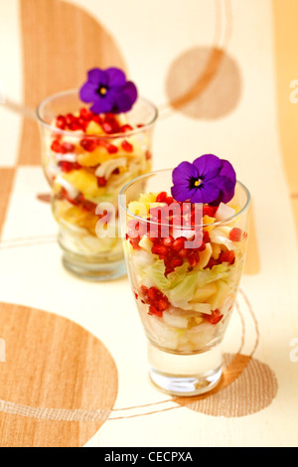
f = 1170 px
Operator: The tall drinking glass at pixel (183, 277) width? Round it. Use a full sentence.
Robot: Measured across, the tall drinking glass at pixel (183, 277) comes to 0.06 meters.
Operator: The second drinking glass at pixel (92, 170) width? Round it. Use a full sentence.
Robot: Measured across, the second drinking glass at pixel (92, 170) comes to 0.07 meters.
Operator: real length of the second drinking glass at pixel (92, 170)? Round it. Use a full sentence.
Robot: Lengthwise, the second drinking glass at pixel (92, 170) comes in at around 0.14 meters.
Operator: Is the glass rim at pixel (181, 227) farther from the camera than the second drinking glass at pixel (92, 170), or is it the other way around? Use a full sentence.
Robot: Checking the glass rim at pixel (181, 227) against the second drinking glass at pixel (92, 170), the farther from the camera turns out to be the second drinking glass.
Operator: Which of these is bigger in the real scene: the glass rim at pixel (181, 227) or the tall drinking glass at pixel (183, 277)? Use a full sentence.
Robot: Comparing the glass rim at pixel (181, 227) with the tall drinking glass at pixel (183, 277) by longest dimension, the larger is the tall drinking glass.
Operator: The glass base at pixel (185, 371) to the second drinking glass at pixel (92, 170), how far? Round it. Use a full sentence.
Robot: The 3D distance between the glass base at pixel (185, 371) and the second drinking glass at pixel (92, 170) comes to 0.15 meters.
Operator: Estimate the actual length of the glass base at pixel (185, 371). Round it. Use a full sentence.
Robot: The object referred to as the glass base at pixel (185, 371) is roughly 0.04 meters long.
